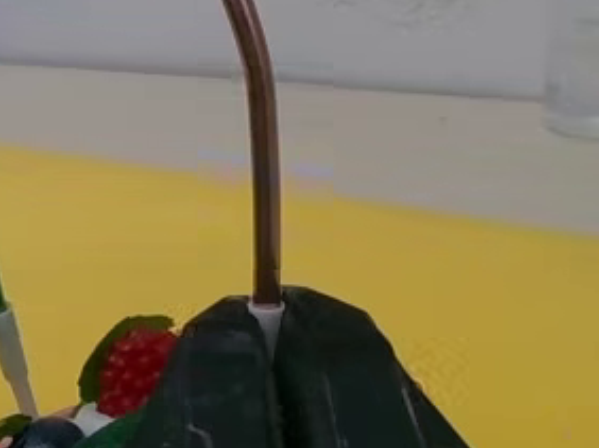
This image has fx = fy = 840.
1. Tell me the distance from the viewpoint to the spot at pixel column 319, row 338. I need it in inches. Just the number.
3.3
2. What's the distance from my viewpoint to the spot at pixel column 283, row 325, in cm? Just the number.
8.8
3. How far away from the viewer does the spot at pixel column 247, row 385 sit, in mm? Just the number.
73
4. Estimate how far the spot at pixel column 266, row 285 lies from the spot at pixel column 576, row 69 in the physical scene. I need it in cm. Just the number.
53.8
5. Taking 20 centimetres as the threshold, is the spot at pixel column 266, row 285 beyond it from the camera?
no
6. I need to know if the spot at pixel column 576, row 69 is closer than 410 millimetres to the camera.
no
